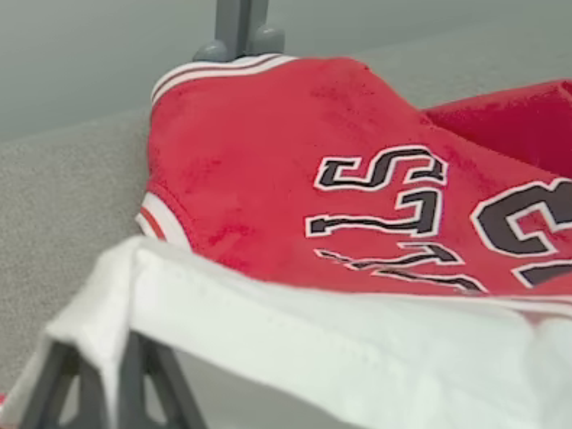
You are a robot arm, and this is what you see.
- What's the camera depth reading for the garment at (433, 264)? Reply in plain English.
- 32.8 centimeters, roughly.
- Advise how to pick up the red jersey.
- Pinch a fold of the fabric firmly and lift it gently so the cloth doesn't slip.
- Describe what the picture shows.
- A red sports jersey with black, white-outlined lettering lies on a grey surface, with white fabric in the foreground and part of a grey gripper at the top.
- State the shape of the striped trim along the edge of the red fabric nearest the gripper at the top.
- A curved band
